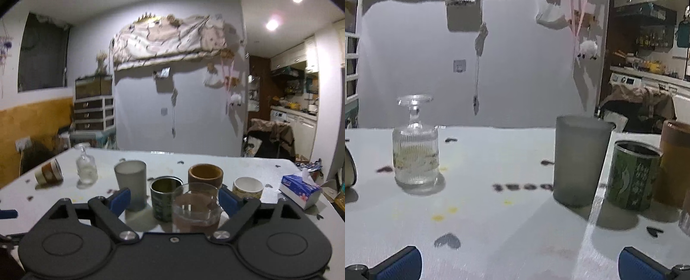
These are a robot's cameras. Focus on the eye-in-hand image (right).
Could you estimate how far the white table at (x=501, y=248) is from the camera in centimeters? Round it. Number only.
30
How far away does point (x=665, y=114) sit from the point where this was shot in centimeters? Round it. Number only.
145
Along the viewing direction, how far away is point (x=407, y=0) in centimeters? Round it. Number only.
115
Please report the distance between the lens and the brown cup at (x=678, y=164). Use centimeters. Round it. Number only.
40
Pick the nearer of point (x=651, y=20) and the frosted grey tumbler at (x=578, y=165).
frosted grey tumbler at (x=578, y=165)
Q: distance between the white table at (x=501, y=248) and the brown cup at (x=678, y=164) in centimeters? Round it. Number only.
29
